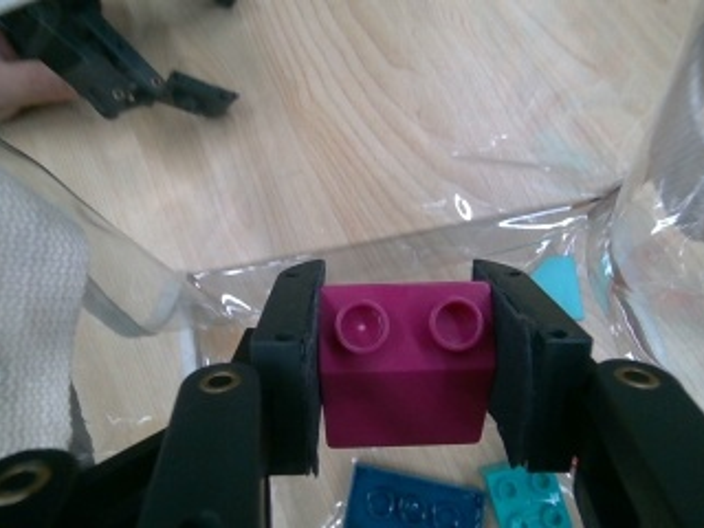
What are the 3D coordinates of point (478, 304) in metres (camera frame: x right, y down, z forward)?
(0.024, 0.008, 0.092)

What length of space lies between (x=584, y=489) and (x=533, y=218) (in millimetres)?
212

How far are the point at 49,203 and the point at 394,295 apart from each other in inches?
4.02

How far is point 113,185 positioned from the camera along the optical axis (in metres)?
0.289

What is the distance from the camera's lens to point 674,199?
11.6 cm

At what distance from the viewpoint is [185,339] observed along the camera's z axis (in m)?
0.264

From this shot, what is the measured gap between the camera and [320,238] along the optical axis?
0.272m

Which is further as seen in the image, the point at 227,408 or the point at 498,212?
the point at 498,212

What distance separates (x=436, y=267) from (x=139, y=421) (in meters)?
0.181

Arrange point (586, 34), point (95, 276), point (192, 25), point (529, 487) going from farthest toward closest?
point (192, 25)
point (586, 34)
point (529, 487)
point (95, 276)

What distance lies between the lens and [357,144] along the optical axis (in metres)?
0.283

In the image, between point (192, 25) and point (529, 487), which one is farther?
point (192, 25)

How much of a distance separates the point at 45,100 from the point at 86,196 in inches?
2.35

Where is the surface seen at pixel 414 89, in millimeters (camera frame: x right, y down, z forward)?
(38, -106, 288)

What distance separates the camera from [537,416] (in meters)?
0.076

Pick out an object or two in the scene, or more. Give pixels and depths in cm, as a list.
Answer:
- magenta brick [405,368]: 8.7 cm
- white webbing strap [12,331]: 12.9 cm

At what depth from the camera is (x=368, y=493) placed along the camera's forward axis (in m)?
0.232

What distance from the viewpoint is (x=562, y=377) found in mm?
74
